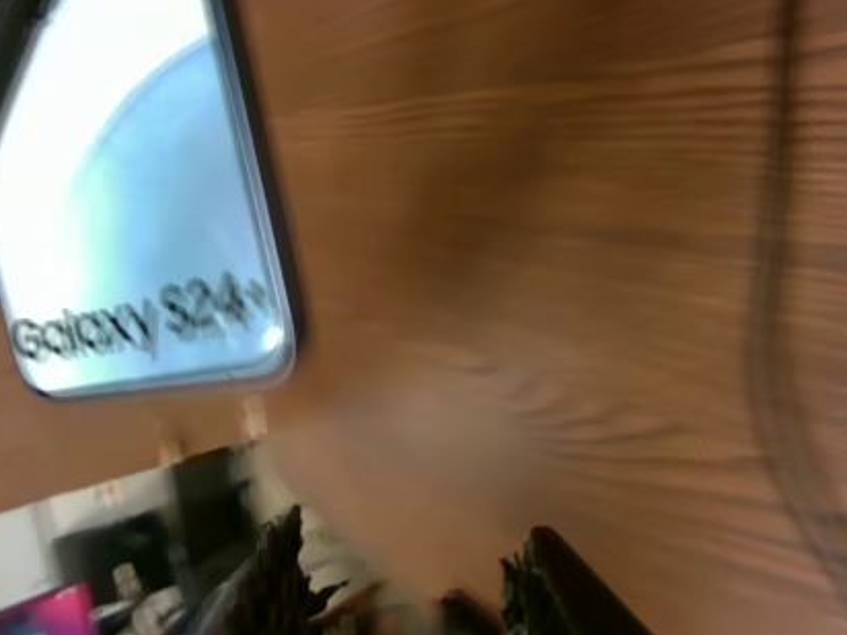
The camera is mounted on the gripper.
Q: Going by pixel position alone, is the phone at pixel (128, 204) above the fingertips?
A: Yes.
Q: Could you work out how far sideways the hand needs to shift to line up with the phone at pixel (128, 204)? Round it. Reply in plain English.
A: It comes to 0.06 meters left.
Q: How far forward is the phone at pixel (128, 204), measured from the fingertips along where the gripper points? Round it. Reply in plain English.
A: I'd say 0.05 meters.
